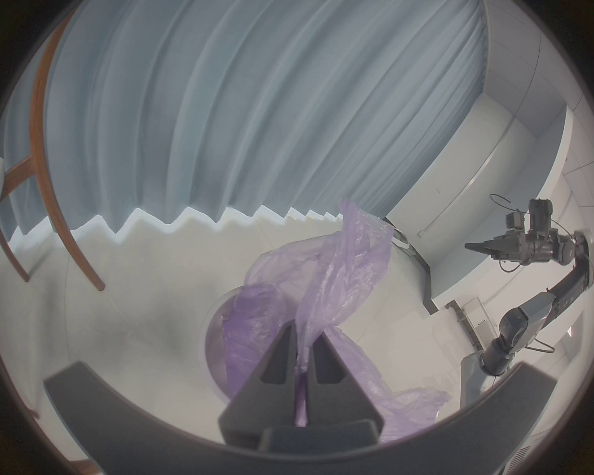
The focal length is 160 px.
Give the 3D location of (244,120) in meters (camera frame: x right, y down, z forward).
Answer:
(-0.158, -0.352, 0.399)

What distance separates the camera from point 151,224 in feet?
1.559

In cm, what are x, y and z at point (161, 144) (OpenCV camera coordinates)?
(-38.6, -26.4, 32.6)

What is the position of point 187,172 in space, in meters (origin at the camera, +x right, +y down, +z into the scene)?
(-0.382, -0.228, 0.464)

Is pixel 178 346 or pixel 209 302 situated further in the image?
pixel 209 302

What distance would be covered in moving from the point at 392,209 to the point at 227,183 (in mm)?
2407

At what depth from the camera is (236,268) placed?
22.40 inches

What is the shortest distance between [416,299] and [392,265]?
1.276 feet

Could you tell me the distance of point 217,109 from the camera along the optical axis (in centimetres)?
38.4

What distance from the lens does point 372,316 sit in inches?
29.86

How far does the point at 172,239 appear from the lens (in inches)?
19.44

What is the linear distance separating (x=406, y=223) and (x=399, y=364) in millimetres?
2063

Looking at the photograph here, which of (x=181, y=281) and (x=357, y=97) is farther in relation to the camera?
(x=357, y=97)

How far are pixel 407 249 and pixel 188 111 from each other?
2418mm

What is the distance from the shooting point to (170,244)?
47.8 centimetres

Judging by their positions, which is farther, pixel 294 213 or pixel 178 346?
pixel 294 213

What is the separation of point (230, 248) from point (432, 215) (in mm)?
2519

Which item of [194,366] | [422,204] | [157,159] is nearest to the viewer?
[194,366]

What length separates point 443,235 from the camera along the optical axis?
1.764 metres

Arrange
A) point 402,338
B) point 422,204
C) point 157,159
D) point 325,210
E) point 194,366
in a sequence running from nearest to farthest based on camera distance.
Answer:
1. point 194,366
2. point 157,159
3. point 402,338
4. point 325,210
5. point 422,204

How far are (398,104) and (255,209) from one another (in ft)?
3.397

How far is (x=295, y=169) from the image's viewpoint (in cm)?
74.5

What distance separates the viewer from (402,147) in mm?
1058
